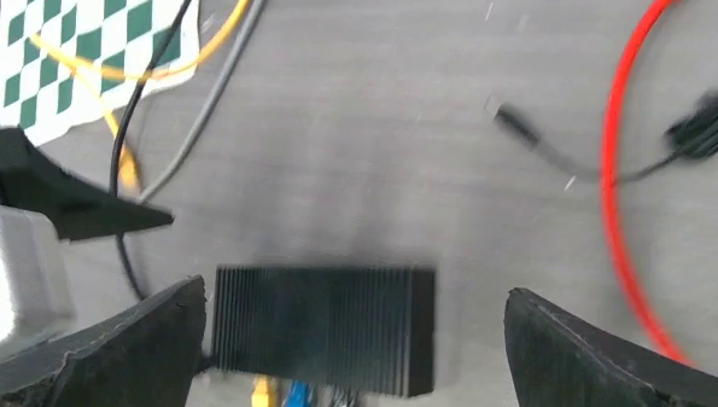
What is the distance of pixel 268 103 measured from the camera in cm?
37.1

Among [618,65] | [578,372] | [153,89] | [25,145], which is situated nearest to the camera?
[578,372]

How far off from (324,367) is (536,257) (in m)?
0.126

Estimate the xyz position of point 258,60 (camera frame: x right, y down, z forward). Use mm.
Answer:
(-72, -102, 382)

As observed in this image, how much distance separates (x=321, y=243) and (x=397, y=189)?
6.1 cm

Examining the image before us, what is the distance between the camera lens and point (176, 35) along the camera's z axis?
1.430ft

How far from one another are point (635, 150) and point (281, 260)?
21.3 centimetres

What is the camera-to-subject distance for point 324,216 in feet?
1.078

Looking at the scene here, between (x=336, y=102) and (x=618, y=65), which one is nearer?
(x=618, y=65)

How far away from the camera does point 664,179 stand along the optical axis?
0.232 m

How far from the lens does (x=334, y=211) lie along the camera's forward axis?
32.5 cm

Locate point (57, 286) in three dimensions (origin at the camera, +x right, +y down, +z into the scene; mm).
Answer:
(-93, 26, 160)

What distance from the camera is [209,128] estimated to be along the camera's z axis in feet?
1.310

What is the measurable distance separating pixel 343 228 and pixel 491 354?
0.115 metres

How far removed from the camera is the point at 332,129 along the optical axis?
0.336 m

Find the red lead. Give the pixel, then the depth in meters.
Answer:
(611, 126), 0.236 meters

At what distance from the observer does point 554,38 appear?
271 millimetres

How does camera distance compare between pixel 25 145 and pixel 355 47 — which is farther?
pixel 355 47
